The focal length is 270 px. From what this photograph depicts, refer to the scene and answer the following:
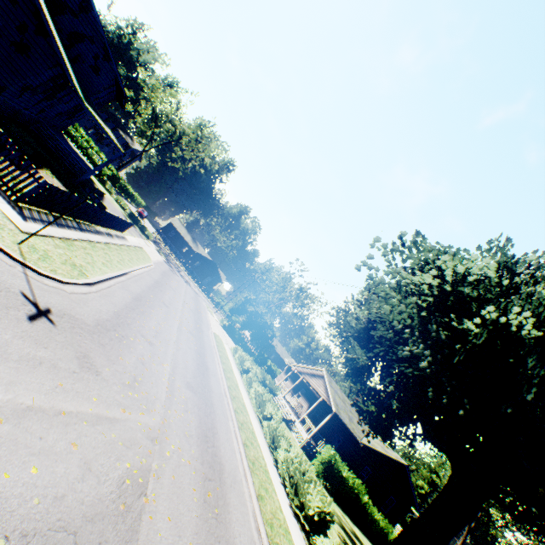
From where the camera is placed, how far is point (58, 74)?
16109mm

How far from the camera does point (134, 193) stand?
60406 mm

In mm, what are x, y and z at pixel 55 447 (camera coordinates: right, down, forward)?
(-3417, 2759, 4297)

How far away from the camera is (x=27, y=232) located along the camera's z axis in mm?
8391

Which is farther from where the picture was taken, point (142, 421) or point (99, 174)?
point (99, 174)

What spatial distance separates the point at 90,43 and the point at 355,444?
1682 inches

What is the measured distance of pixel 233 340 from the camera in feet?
140

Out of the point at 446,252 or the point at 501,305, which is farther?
the point at 446,252

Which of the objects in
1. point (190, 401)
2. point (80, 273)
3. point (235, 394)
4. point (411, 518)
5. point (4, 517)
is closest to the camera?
point (4, 517)

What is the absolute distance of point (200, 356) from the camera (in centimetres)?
1673

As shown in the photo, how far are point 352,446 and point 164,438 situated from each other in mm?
26121

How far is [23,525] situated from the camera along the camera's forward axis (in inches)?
128

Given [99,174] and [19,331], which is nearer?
[19,331]

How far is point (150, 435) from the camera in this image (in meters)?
6.65

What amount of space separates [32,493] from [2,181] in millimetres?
10086

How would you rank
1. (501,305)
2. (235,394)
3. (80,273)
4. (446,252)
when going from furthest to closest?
(235,394) → (446,252) → (80,273) → (501,305)

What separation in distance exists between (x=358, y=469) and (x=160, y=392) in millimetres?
26435

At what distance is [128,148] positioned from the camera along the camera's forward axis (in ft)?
227

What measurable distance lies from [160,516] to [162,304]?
45.2 ft

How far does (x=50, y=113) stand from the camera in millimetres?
22125

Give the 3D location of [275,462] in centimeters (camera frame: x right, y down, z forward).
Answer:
(15, 976, 1398)

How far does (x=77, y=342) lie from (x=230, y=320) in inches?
2141

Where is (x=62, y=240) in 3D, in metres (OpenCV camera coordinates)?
(-8.01, -1.22, 10.40)
